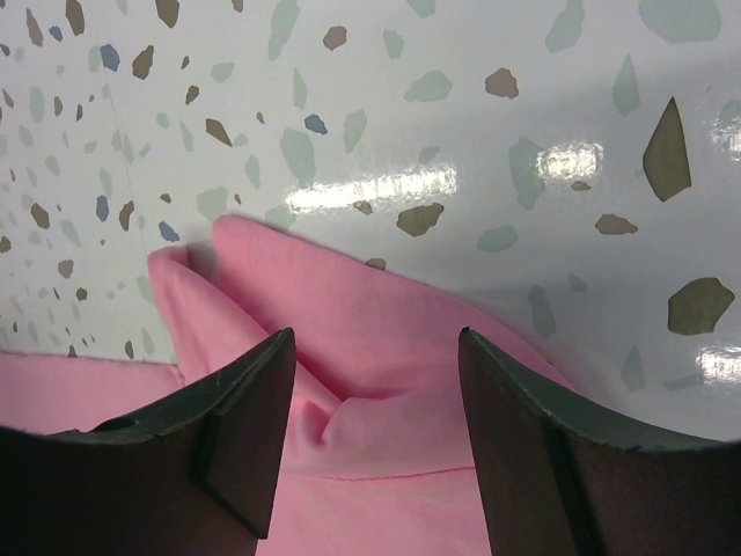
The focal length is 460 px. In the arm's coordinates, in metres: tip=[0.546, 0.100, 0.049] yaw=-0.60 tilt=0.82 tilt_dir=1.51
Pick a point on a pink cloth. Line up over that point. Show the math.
Pink cloth: at (391, 323)
Spot straight below the gripper: (416, 316)
Offset right in the image ~ -0.011 m
Offset up in the image ~ -0.005 m
Image right, in the arm's axes = (cos(yaw), sin(yaw)) = (cos(-0.60), sin(-0.60)) = (0.825, -0.565)
Image up, in the arm's axes = (-sin(yaw), cos(yaw)) = (0.565, 0.825)
Move = offset right * image right + offset up * image up = -0.011 * (0.825, -0.565) + (-0.005) * (0.565, 0.825) = (-0.012, 0.002) m
New position = tip + move = (0.546, 0.100) + (-0.012, 0.002) = (0.534, 0.102) m
Distance to move = sqrt((-0.012)**2 + 0.002**2) = 0.012 m
Lined up before moving (within 0.02 m)? 0.012 < 0.02, so yes
